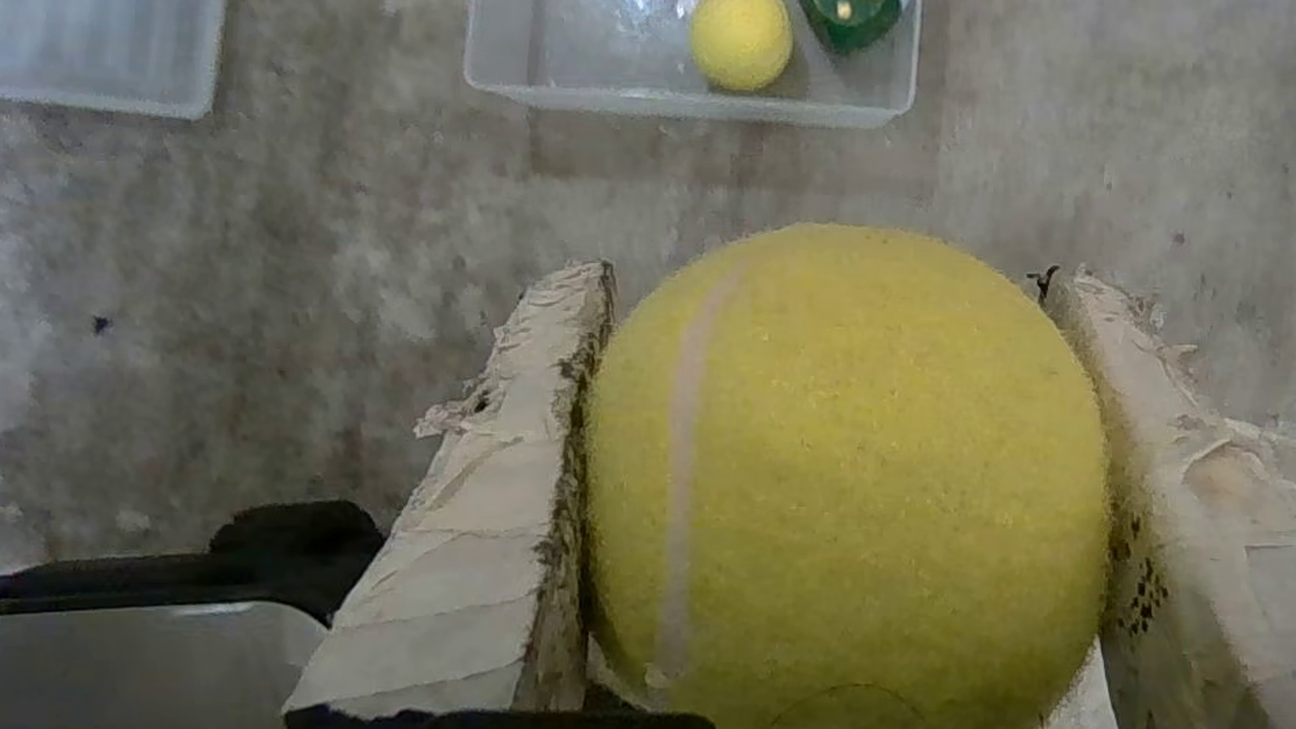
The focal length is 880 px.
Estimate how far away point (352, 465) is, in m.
0.606
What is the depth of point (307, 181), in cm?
60.5
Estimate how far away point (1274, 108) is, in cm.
55.5
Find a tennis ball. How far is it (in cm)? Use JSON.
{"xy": [743, 34], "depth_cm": 52.3}
